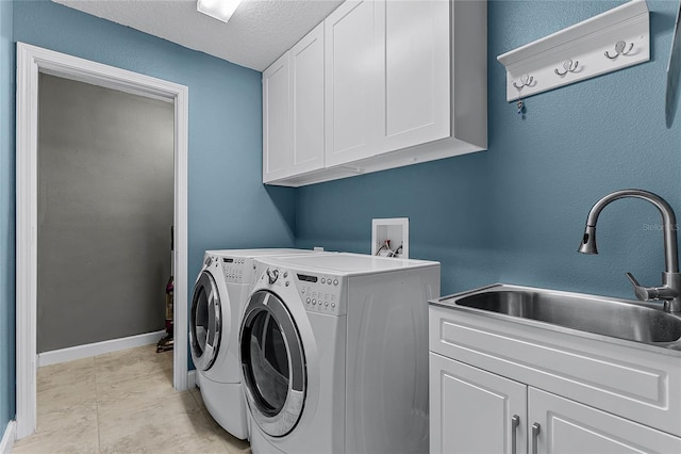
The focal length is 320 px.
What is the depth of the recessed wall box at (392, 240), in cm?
205.9
